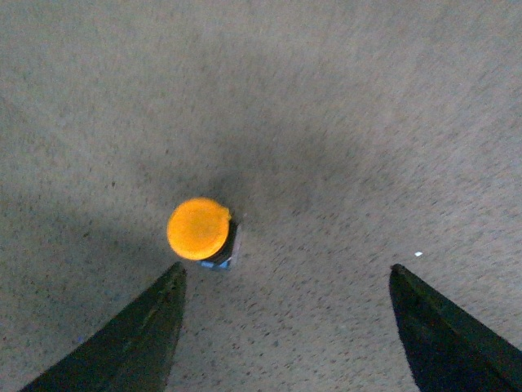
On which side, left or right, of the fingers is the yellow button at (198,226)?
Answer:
Left
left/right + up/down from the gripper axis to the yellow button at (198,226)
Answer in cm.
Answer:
Left 4.4 centimetres / down 3.7 centimetres
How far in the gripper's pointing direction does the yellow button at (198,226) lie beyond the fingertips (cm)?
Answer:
7.8 centimetres
